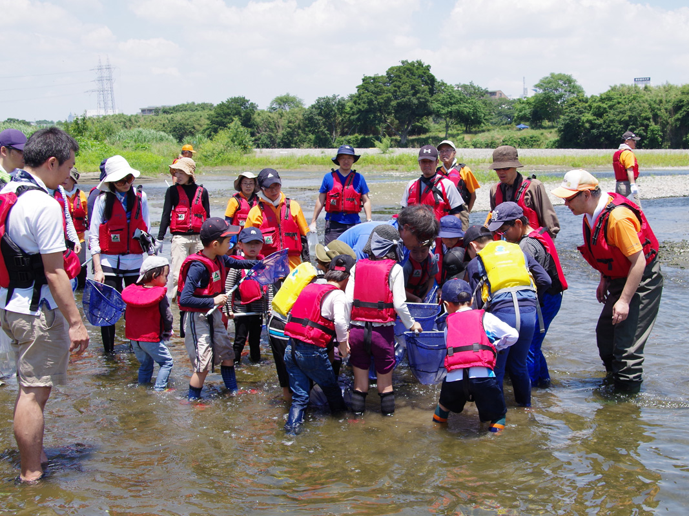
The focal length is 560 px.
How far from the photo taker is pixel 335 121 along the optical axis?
78.7 m

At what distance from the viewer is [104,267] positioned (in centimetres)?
611

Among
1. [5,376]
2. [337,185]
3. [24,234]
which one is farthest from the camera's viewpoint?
[337,185]

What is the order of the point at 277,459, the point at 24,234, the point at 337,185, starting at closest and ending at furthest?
1. the point at 24,234
2. the point at 277,459
3. the point at 337,185

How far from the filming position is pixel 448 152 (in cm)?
725

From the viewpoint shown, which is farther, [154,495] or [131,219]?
[131,219]

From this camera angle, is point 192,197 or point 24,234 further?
point 192,197

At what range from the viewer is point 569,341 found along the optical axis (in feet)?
21.7

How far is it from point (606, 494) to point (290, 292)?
2.70m

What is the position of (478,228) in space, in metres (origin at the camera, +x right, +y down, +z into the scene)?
(1.16, -0.26, 4.80)

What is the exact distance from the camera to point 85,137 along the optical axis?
44926 mm

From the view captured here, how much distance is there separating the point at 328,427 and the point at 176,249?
13.8ft

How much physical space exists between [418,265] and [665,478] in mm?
2518

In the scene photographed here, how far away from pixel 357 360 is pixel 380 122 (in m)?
72.5

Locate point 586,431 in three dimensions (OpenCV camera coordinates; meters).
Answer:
(1.91, 1.38, 4.36)

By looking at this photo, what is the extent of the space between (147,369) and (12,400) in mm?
1171

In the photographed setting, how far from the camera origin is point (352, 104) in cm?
7512

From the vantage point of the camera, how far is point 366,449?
4158mm

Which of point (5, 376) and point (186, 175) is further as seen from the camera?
point (186, 175)

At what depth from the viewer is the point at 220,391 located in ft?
17.5

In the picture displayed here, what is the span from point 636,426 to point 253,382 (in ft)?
11.4

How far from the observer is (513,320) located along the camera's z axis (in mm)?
4409

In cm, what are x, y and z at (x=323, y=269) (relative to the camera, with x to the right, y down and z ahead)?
(-19, 10, 501)
